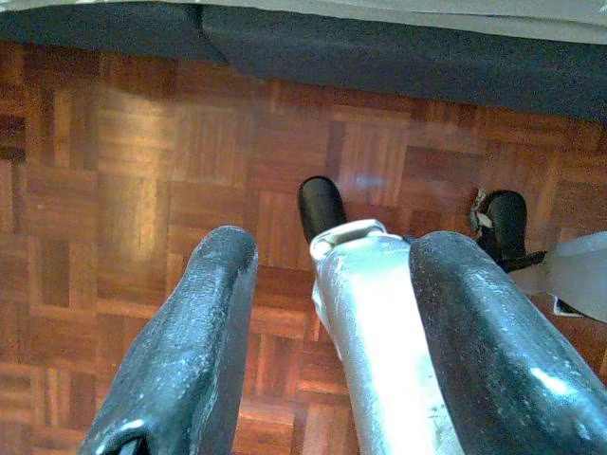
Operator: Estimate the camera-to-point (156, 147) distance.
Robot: about 65.1 centimetres
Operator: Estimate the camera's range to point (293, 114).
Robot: about 63.3 centimetres
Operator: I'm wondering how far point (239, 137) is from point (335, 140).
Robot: about 16.0 centimetres
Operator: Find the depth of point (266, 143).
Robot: about 64.3 centimetres
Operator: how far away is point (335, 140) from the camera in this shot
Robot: about 63.8 centimetres
